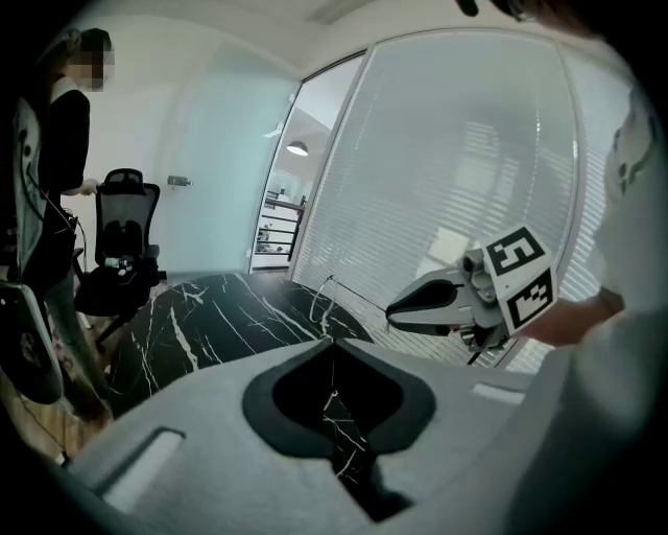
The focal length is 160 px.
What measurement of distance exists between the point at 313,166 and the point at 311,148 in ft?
0.999

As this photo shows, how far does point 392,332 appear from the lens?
588mm

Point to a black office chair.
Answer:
(123, 245)

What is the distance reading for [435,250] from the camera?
19.80 inches

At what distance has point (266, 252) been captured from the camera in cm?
215.7

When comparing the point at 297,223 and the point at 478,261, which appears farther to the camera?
the point at 297,223

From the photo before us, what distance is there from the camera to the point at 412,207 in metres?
0.551

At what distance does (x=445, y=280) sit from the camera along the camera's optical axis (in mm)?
180

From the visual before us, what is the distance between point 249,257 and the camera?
176.9 centimetres

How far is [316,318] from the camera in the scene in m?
0.581

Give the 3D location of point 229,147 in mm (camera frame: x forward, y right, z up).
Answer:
(1081, -953, 1064)

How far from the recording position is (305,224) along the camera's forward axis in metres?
0.951

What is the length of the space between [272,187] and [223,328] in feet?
7.154

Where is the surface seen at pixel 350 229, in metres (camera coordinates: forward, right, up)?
(0.746, 0.080, 0.169)

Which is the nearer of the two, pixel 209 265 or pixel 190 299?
pixel 190 299

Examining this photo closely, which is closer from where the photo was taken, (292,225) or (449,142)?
(449,142)

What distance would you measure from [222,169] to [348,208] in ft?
4.292

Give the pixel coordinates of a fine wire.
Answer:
[323,297]

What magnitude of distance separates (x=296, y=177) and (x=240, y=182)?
1.079m
